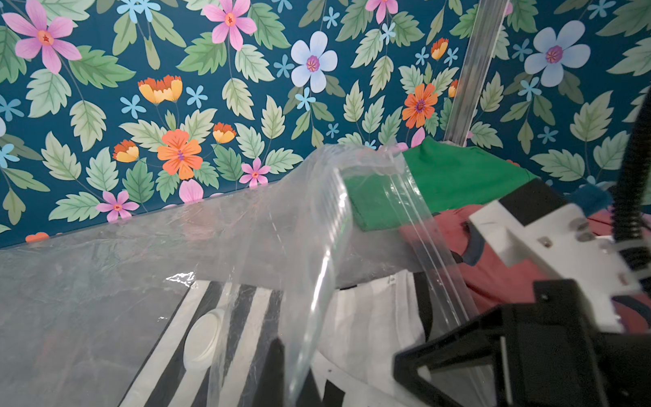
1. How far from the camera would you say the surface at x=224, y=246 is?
36.8cm.
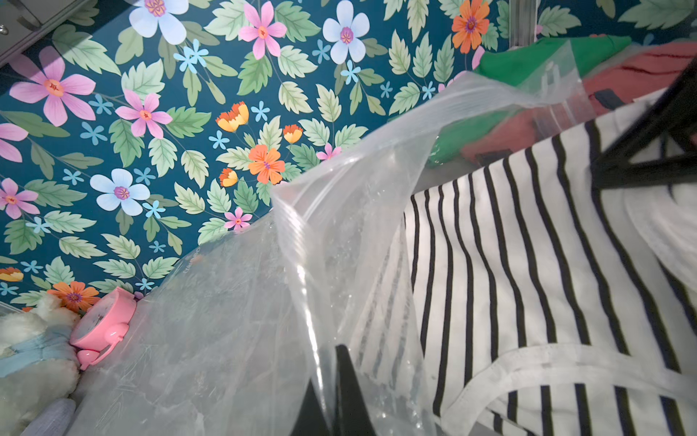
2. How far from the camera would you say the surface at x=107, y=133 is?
40.0cm.
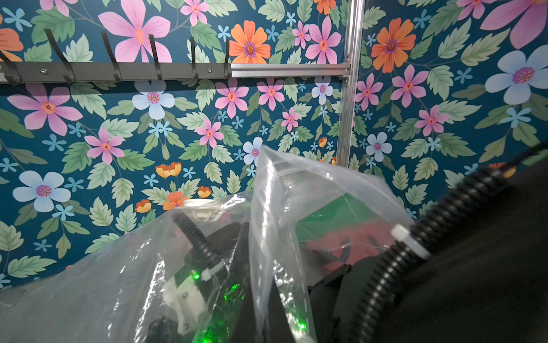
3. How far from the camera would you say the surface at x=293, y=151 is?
62.7cm.
